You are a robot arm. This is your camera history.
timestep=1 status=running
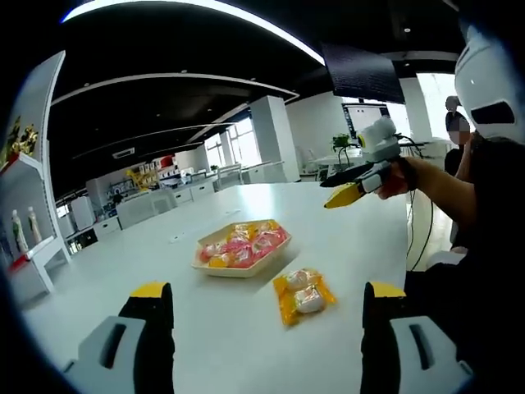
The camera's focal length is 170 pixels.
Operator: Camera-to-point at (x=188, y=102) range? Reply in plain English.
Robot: The depth is 332.6 cm.
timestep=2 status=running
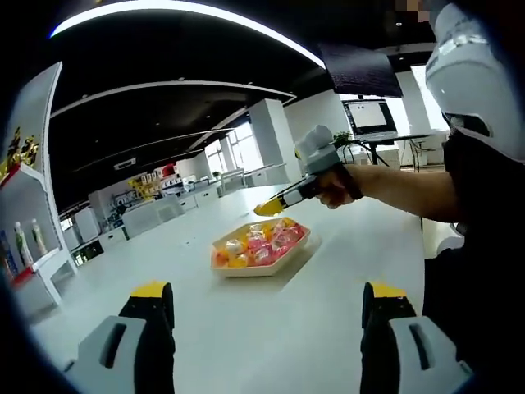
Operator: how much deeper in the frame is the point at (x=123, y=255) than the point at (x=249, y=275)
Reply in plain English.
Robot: That's about 26.7 cm.
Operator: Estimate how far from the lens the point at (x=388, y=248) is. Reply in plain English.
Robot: Close to 22.7 cm.
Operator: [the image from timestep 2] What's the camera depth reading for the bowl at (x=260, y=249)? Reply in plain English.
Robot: Looks like 30.0 cm.
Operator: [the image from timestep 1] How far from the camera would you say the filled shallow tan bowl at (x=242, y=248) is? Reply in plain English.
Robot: Roughly 31.7 cm from the viewpoint.
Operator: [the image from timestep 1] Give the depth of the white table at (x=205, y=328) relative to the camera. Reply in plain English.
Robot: It's roughly 17.0 cm from the lens.
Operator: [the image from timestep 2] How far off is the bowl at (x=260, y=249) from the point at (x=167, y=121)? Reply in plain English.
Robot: I get 451.6 cm.
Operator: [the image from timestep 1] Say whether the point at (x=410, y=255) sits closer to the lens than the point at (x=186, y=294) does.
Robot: No
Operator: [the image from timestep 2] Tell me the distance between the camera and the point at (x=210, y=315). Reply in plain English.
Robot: The point at (x=210, y=315) sits about 20.1 cm away.
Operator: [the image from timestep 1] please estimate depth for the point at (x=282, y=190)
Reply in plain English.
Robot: About 84.8 cm.
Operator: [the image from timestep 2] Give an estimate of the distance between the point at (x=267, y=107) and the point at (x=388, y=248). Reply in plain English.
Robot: I get 447.9 cm.
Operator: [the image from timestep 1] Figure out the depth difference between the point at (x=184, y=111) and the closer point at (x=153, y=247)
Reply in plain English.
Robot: That's about 323.0 cm.
